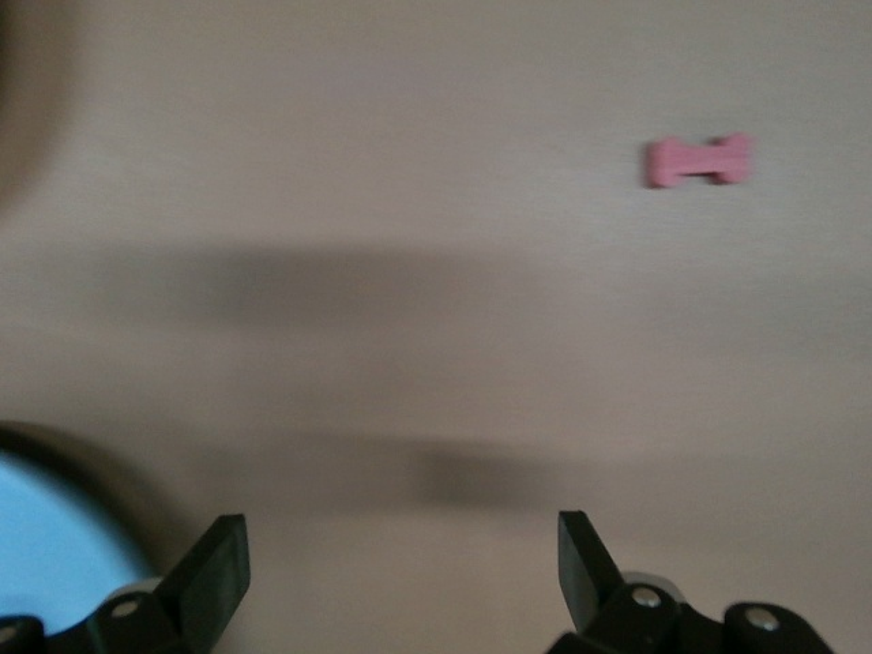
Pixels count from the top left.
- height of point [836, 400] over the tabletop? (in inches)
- Its height is 0.0 inches.
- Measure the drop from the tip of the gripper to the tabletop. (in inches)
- The tips are 2.4 inches up.
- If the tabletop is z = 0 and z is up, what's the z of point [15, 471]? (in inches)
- It's 0.8 inches up.
